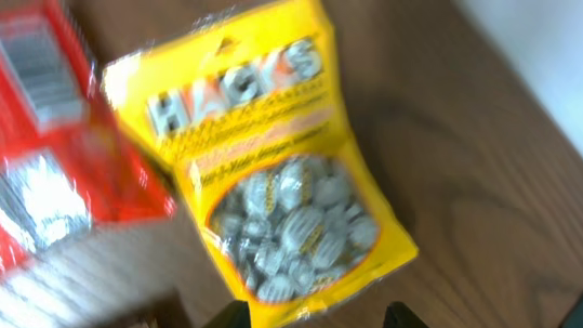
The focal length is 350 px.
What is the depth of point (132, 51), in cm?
18.1
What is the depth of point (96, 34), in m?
0.18
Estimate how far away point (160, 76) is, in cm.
16.5
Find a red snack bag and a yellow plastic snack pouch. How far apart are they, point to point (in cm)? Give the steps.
Red snack bag: at (60, 179), depth: about 15.1 cm
Yellow plastic snack pouch: at (226, 99), depth: about 17.1 cm
Difference in the image plane: about 7.8 cm
Depth difference = 17.1 - 15.1 = 2.0 cm
Total distance = sqrt(difference in the image plane^2 + depth difference^2) = sqrt(7.8^2 + 2.0^2) = 8.1 cm
